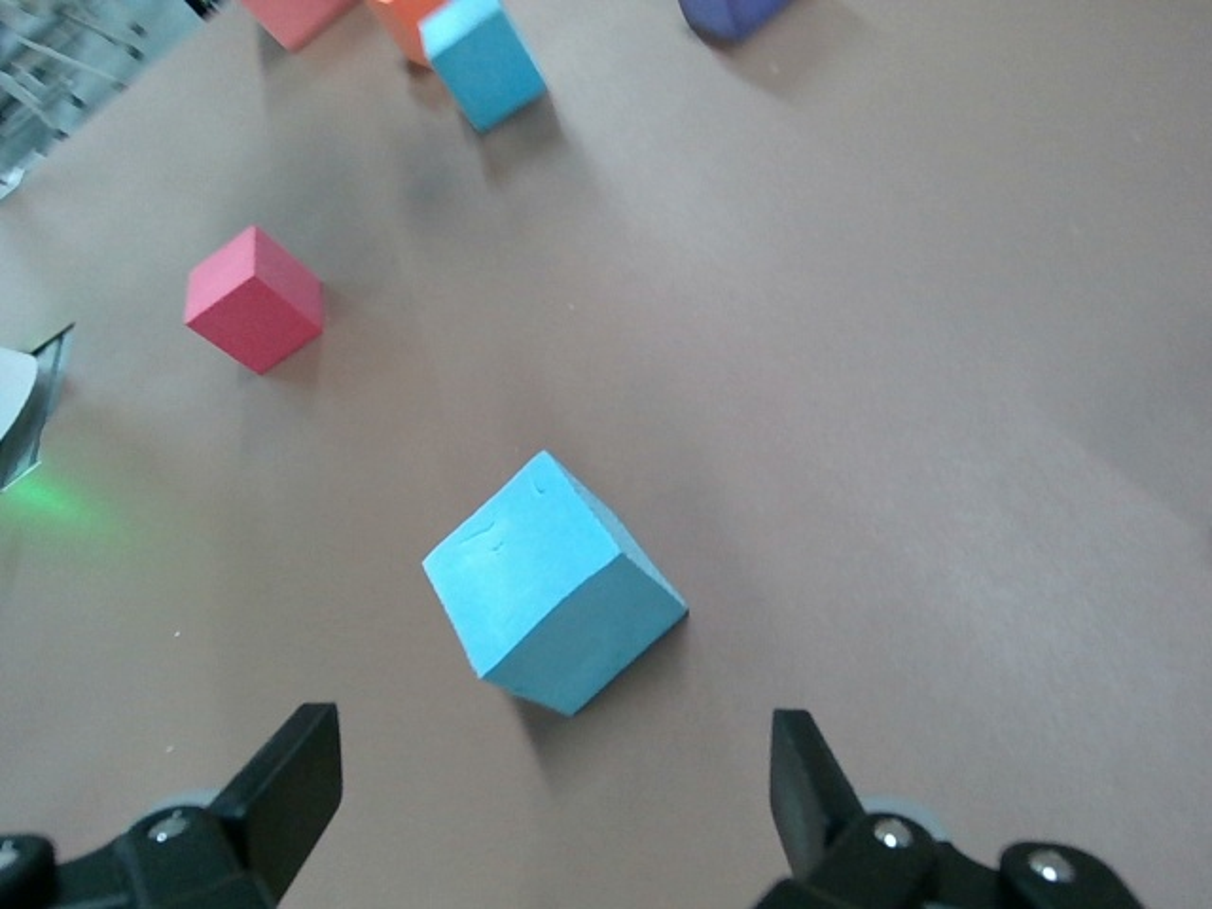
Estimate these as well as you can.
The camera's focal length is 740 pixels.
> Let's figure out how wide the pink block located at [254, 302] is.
0.083 m
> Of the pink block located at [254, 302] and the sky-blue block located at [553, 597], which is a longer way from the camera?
The pink block
